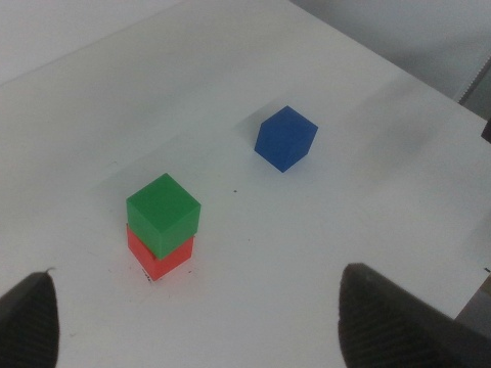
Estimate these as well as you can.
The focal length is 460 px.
How far ahead of the fingertips, along the approach axis, is the green cube near (163, 205), in inches? A rough figure will do. 11 in along the approach axis.
Please say if the green cube near (163, 205) is on the left or right of the tool. Pretty sure it's left.
